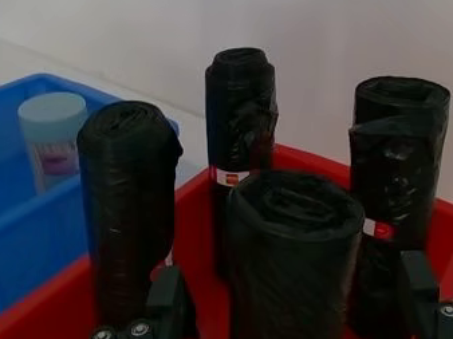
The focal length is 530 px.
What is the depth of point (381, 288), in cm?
29.3
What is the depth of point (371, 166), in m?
0.26
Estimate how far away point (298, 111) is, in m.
0.50
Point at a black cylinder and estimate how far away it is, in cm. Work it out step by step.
Location: (295, 224)
Opposite edges: (230, 280), (351, 278)
Size in pixels = √((351 - 230)² + (280 - 278)²) = 121 px
Actual size ≈ 4.3 cm
Distance from the camera = focal length × actual size / size in pixels = 530 × 4.3 / 121 = 18.8 cm
